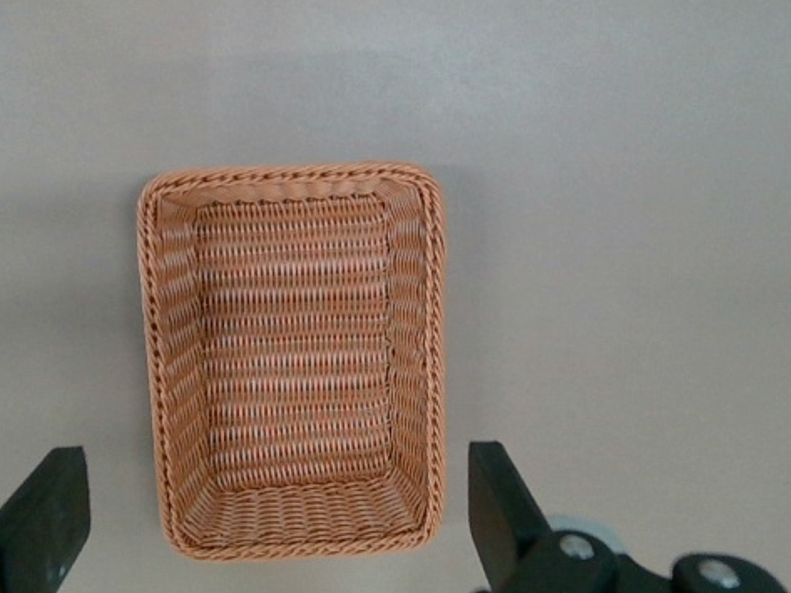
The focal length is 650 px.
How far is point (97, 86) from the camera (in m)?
0.552
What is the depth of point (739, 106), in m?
0.566
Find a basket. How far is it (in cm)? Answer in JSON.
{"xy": [293, 279], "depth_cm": 57.6}
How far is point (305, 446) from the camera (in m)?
0.601
